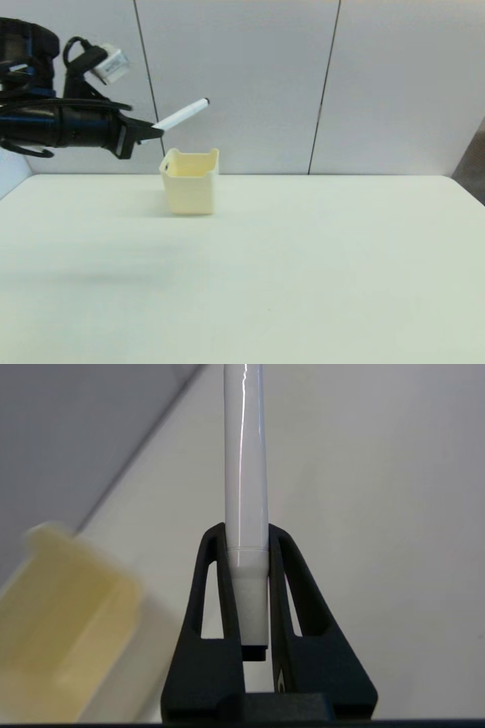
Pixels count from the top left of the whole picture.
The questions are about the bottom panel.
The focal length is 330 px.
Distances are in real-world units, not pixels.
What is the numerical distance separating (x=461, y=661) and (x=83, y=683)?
0.326 m

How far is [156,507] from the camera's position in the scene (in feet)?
1.197

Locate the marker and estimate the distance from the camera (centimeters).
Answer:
(244, 490), 12.3 centimeters

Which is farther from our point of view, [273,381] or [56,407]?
[273,381]

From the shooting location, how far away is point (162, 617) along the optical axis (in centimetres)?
31.1

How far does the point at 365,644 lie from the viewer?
28.1cm

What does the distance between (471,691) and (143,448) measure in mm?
407

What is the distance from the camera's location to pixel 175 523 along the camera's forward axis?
35.4cm

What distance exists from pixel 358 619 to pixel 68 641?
27.1 centimetres

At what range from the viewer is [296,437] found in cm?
37.9

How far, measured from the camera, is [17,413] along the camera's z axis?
27.8 centimetres

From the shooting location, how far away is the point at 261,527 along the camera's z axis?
0.393 ft

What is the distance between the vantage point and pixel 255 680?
27.8 centimetres

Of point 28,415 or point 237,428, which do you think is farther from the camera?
point 28,415

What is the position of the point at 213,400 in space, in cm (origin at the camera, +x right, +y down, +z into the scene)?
(-3.7, -18.7, 41.9)

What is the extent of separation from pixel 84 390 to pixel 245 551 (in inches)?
12.02

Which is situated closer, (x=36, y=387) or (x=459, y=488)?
(x=36, y=387)

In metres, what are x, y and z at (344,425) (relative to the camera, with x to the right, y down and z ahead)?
(0.115, -0.137, 0.377)

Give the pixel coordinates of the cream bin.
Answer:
(47, 626)
